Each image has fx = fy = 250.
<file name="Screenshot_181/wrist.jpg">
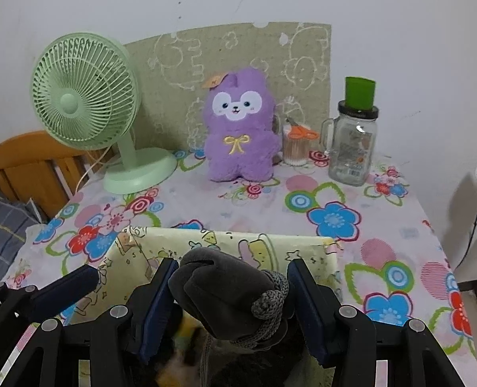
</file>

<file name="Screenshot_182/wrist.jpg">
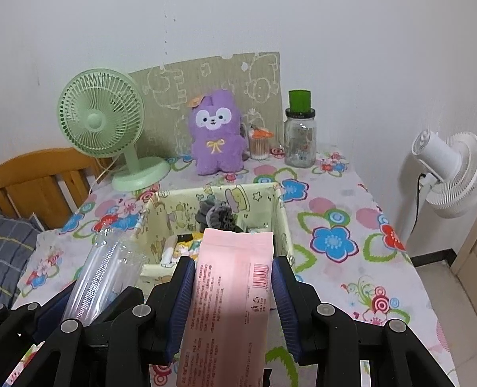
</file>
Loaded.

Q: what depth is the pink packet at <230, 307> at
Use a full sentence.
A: Seen from the camera, the pink packet at <230, 307> lies at a depth of 4.1 in.
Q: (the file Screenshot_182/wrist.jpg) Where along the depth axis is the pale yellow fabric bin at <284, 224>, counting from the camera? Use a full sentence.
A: From where the picture was taken, the pale yellow fabric bin at <284, 224> is about 11.0 in away.
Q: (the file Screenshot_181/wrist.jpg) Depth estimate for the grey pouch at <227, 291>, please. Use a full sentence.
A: The picture puts the grey pouch at <227, 291> at a depth of 3.4 in.
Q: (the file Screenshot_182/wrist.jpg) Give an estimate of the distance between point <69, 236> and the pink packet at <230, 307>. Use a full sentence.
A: The real-world distance between point <69, 236> and the pink packet at <230, 307> is approximately 20.2 in.
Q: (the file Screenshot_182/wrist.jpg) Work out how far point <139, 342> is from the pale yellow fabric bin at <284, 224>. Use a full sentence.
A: The estimated distance from the pale yellow fabric bin at <284, 224> to point <139, 342> is 9.3 in.
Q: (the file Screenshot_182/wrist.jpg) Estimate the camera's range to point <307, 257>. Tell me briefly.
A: The distance between the lens and point <307, 257> is 14.0 in.
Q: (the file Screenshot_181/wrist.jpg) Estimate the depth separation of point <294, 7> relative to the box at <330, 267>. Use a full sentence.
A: Compared with the box at <330, 267>, point <294, 7> is farther from the lens by 7.7 in.
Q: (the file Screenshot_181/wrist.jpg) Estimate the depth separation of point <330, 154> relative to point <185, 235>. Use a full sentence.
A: From the camera, point <330, 154> is more distant than point <185, 235> by 8.2 in.
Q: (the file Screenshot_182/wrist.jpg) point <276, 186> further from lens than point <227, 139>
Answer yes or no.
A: no
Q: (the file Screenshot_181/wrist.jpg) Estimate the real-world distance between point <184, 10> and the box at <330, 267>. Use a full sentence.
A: The Euclidean distance from point <184, 10> to the box at <330, 267> measures 20.4 in.
